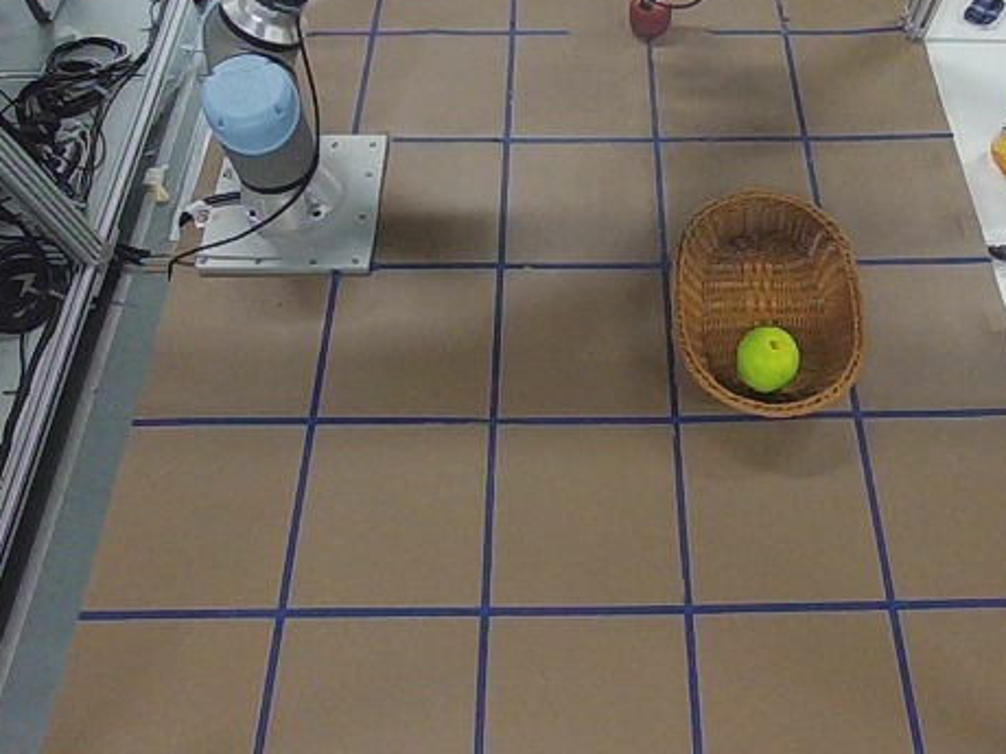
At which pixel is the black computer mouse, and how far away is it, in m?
(987, 7), 1.523 m
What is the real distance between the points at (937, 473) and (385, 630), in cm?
70.3
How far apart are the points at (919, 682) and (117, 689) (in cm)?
90.0
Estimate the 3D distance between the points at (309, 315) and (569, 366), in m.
0.38
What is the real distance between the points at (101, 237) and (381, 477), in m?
1.41
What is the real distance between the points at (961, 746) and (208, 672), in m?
0.83
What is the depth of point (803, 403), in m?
1.01
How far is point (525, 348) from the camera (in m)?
1.12
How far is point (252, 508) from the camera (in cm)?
100.6
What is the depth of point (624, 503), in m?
1.01
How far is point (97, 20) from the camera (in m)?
2.40
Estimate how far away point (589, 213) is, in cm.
122.7
